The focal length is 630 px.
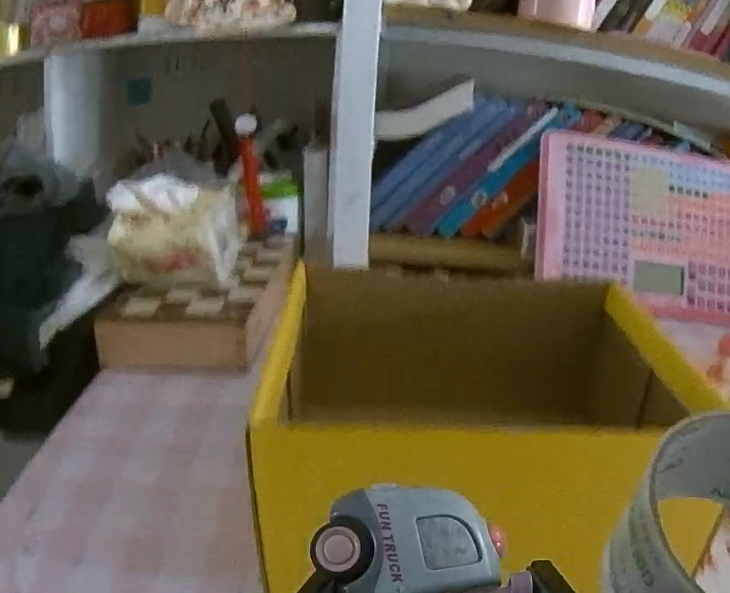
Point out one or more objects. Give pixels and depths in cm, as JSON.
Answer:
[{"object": "white shelf post", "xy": [359, 50], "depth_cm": 66.5}, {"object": "yellow box", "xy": [439, 466], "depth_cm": 26.6}, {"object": "tabletop", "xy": [99, 517], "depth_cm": 36.7}]

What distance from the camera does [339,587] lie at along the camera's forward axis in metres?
0.124

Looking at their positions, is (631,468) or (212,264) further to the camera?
(212,264)

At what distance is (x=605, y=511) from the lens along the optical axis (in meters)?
0.276

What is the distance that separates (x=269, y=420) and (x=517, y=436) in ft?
0.344

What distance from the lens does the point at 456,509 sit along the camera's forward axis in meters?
0.134

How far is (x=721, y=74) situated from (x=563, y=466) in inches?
25.54

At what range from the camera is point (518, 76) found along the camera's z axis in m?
0.907

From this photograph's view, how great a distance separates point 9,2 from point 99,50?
0.816ft

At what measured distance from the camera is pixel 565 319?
1.523 feet

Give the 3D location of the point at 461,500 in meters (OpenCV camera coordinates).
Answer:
(0.021, 0.045, 0.135)

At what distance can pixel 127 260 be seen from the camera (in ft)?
1.922

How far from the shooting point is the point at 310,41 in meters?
0.940

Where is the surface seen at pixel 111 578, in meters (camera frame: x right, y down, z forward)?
(-0.150, 0.152, 0.318)

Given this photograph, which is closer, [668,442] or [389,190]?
[668,442]

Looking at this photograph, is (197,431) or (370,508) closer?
(370,508)

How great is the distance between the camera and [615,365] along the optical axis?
1.417 feet

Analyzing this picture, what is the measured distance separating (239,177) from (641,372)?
0.548 m
